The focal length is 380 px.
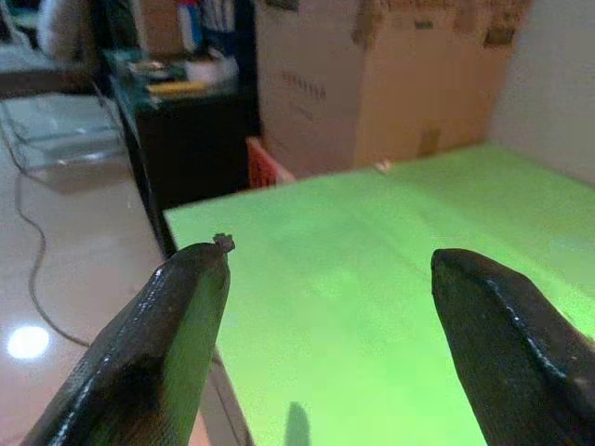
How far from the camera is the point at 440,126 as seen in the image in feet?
2.12

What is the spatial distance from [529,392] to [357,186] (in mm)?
506

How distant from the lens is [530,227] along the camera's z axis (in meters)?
0.49

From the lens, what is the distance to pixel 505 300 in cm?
6.9

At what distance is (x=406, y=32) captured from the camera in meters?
0.51

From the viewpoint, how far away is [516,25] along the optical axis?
0.61 metres

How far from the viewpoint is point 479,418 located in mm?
77

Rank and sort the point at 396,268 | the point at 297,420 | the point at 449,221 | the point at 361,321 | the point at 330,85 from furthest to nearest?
1. the point at 330,85
2. the point at 449,221
3. the point at 396,268
4. the point at 361,321
5. the point at 297,420

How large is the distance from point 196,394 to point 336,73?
0.56 meters

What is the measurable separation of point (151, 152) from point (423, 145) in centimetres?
56.9

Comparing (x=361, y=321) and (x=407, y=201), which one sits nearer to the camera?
(x=361, y=321)

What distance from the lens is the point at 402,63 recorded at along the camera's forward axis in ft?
1.75

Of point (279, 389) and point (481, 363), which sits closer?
point (481, 363)

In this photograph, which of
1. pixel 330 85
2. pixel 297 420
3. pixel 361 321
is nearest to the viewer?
pixel 297 420

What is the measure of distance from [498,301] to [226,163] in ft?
2.92

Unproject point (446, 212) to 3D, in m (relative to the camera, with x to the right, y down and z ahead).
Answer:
(0.196, -0.018, 0.510)

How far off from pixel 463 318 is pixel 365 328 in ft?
0.87

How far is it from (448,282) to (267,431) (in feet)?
0.72

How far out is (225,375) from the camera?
296mm

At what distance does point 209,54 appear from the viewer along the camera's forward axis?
3.316 ft

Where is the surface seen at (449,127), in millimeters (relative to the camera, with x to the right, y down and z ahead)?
(259, -174, 661)

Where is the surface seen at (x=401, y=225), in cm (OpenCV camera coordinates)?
(12.5, 0.0, 47.8)

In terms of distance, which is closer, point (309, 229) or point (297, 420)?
point (297, 420)
